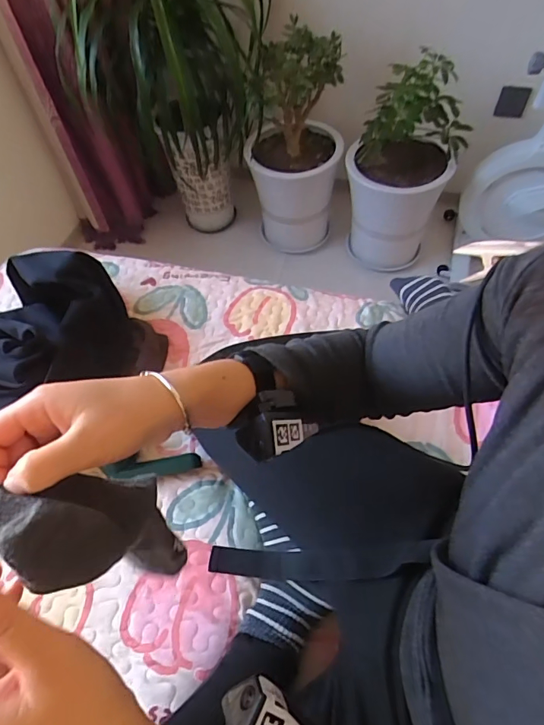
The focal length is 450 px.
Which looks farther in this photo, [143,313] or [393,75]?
[393,75]

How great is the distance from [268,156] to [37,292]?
1.229 meters

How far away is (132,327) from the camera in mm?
742

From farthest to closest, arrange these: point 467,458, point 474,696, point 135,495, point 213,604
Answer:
1. point 467,458
2. point 213,604
3. point 135,495
4. point 474,696

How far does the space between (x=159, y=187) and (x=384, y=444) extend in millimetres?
1454

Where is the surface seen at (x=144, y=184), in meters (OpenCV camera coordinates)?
(-0.469, -0.656, 1.643)

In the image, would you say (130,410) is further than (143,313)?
No

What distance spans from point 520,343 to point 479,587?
0.143 m

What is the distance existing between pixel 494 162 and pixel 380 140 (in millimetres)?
368

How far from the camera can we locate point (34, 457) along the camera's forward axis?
241 mm

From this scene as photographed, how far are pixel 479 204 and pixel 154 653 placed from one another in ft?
4.870

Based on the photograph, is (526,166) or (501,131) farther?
(501,131)

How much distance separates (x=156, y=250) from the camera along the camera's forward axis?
69.75 inches

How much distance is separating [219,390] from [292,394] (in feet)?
0.205

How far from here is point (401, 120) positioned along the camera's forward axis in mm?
1270

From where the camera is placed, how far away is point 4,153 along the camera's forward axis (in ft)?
4.633

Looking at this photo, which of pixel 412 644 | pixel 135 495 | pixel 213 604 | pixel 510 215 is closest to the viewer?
pixel 135 495

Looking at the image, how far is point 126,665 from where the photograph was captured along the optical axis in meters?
0.532

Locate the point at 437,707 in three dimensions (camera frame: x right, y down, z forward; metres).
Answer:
(0.136, 0.285, 0.368)

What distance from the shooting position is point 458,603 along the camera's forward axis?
27.0cm

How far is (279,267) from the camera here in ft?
5.622

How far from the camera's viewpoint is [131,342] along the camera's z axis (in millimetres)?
724

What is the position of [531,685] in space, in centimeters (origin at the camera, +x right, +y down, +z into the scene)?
(12.4, 15.4, 21.3)
